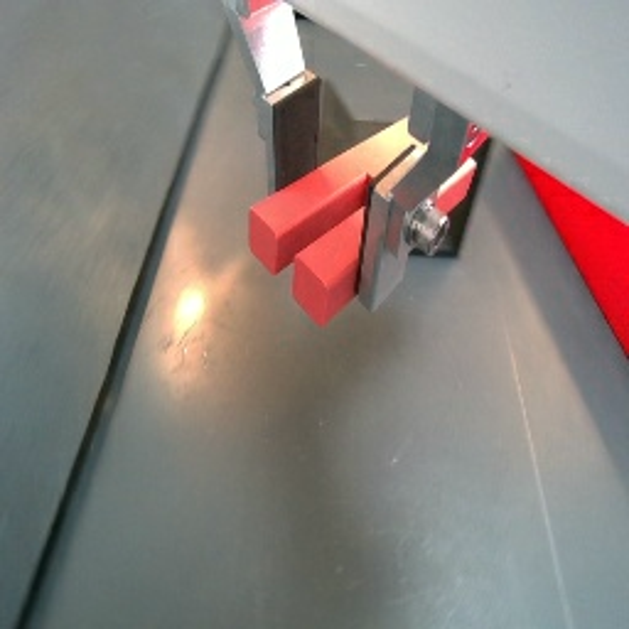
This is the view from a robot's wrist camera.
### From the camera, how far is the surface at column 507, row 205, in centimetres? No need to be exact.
30cm

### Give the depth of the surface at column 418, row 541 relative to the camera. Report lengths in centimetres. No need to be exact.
19cm

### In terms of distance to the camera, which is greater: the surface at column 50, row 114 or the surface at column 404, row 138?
the surface at column 50, row 114

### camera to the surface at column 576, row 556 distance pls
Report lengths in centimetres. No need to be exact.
19cm

